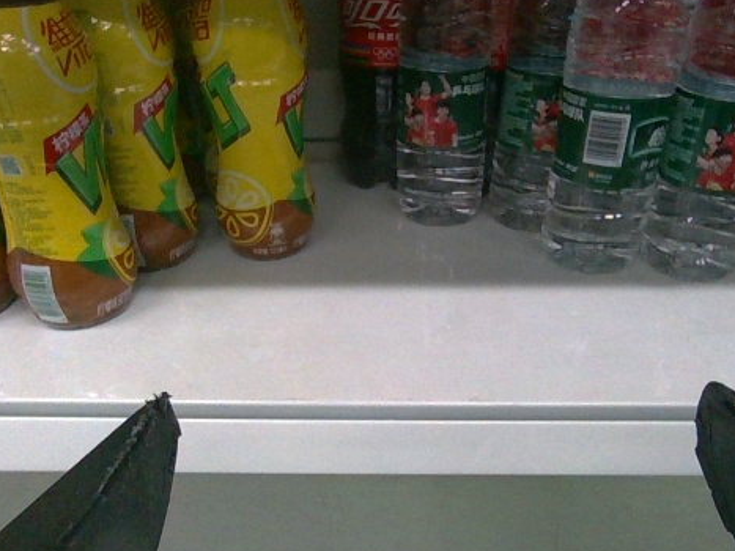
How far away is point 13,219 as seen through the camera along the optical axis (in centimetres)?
32.5

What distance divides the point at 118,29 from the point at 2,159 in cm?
9.4

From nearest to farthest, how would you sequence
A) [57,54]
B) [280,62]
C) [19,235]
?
[57,54] → [19,235] → [280,62]

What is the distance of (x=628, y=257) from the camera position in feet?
1.350

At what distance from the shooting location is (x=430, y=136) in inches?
17.22

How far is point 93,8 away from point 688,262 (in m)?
0.377

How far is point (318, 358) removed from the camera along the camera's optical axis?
1.116 ft

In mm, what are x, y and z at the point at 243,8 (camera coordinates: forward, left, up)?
(346, 68, 146)

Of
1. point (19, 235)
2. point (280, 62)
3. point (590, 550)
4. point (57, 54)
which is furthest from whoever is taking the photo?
point (590, 550)

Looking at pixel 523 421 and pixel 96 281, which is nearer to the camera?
pixel 523 421

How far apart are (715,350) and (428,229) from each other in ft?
0.684

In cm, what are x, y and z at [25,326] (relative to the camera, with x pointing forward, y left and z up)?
(36.1, 19.5, -2.9)

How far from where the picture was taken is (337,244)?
0.451 meters

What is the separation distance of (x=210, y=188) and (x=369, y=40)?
0.160 meters

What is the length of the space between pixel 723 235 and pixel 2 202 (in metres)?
0.409

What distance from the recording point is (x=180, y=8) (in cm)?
36.8

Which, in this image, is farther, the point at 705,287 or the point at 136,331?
the point at 705,287

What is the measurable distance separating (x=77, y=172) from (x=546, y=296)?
0.903ft

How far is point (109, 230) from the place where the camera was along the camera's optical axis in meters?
0.348

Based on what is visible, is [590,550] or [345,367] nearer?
[345,367]

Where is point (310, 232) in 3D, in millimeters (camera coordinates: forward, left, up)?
(438, 39, 30)

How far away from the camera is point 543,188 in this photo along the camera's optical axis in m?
0.443

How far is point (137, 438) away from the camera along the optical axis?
8.6 cm
